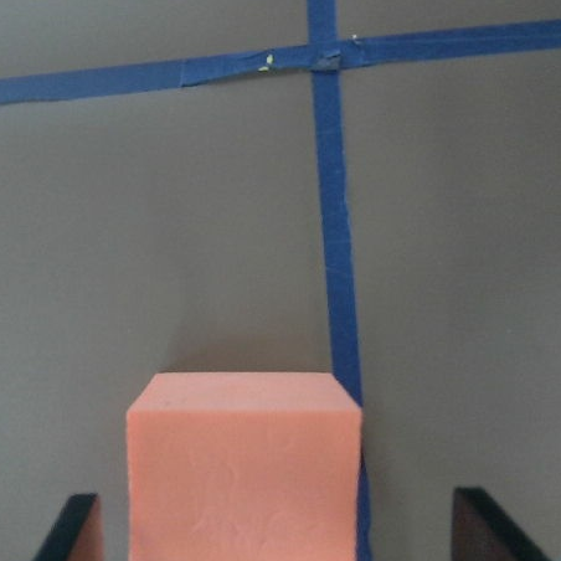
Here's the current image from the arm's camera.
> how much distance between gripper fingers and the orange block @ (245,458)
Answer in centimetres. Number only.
2.3
